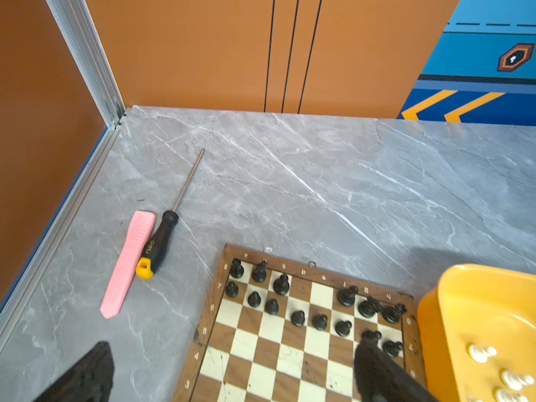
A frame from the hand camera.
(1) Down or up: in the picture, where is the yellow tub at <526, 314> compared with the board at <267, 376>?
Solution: Up.
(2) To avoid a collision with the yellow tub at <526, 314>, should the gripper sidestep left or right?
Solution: Left.
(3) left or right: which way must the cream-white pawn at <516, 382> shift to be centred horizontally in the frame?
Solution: Left.
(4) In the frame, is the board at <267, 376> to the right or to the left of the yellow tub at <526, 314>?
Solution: Left.
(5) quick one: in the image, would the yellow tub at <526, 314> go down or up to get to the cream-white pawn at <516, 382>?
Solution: Down.
